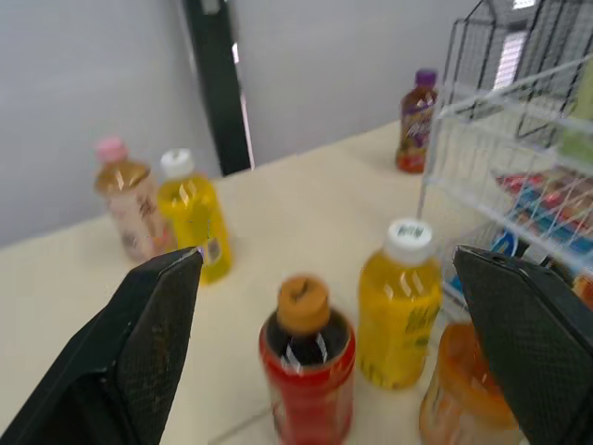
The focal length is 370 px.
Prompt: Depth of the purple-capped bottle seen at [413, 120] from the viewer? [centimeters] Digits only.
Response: 53.7

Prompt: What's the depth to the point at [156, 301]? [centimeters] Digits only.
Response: 7.0

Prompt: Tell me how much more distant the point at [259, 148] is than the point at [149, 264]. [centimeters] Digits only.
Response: 73.2

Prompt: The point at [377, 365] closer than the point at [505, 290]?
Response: no

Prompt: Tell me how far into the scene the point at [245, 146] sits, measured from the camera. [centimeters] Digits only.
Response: 77.8

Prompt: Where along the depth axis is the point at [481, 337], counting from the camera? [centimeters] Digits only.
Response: 8.8

